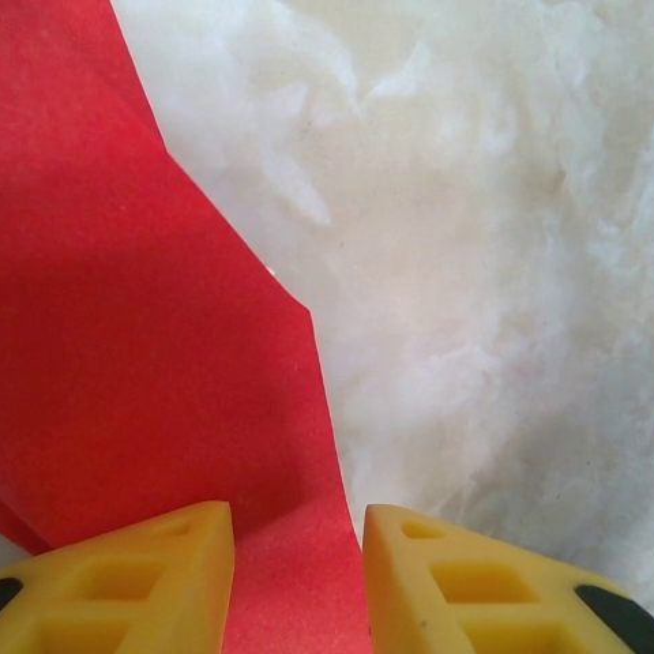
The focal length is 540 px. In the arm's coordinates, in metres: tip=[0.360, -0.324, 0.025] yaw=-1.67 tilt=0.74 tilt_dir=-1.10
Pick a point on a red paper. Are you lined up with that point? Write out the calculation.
Red paper: at (72, 301)
Where the gripper would land if lowered vertically: (272, 512)
Error right in the picture: about -0.034 m
Error up in the picture: about 0.040 m
Picture right, in the arm's axes = (cos(yaw), sin(yaw)) = (cos(-1.67), sin(-1.67)) = (-0.099, -0.995)
Picture up, in the arm's axes = (-sin(yaw), cos(yaw)) = (0.995, -0.099)
Move = error right * picture right + error up * picture up = -0.034 * (-0.099, -0.995) + 0.040 * (0.995, -0.099) = (0.043, 0.030) m
Goal = tip + move = (0.360, -0.324) + (0.043, 0.030) = (0.403, -0.294) m
Length of the move = sqrt(0.043^2 + 0.030^2) = 0.052 m
Lined up (within 0.02 m)? 0.052 >= 0.02, so no
